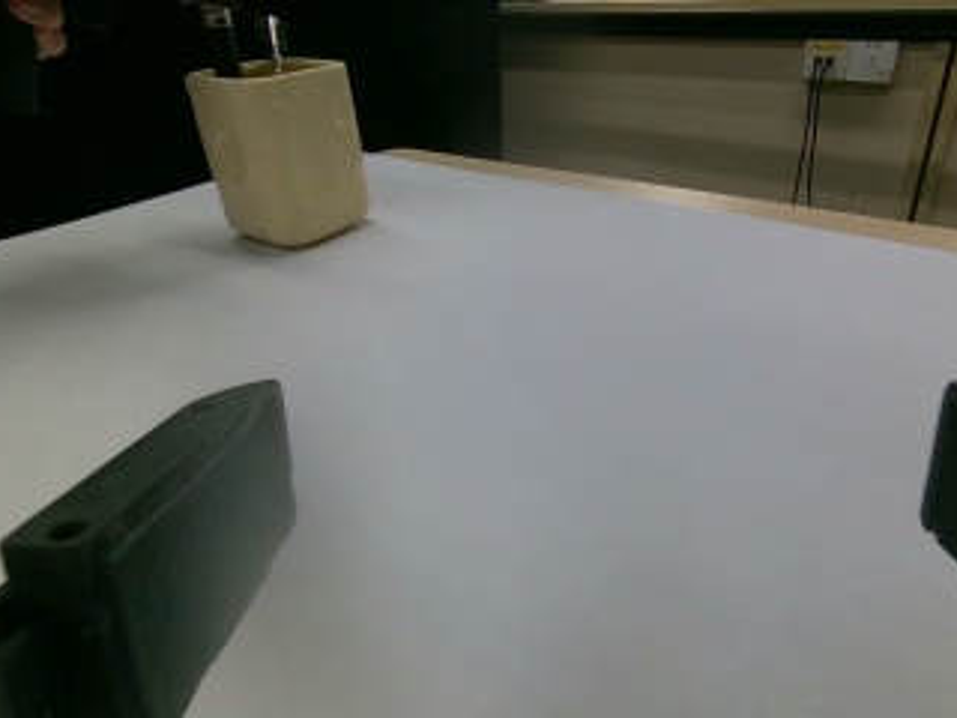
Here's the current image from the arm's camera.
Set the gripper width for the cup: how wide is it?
Just about 3.8 in.

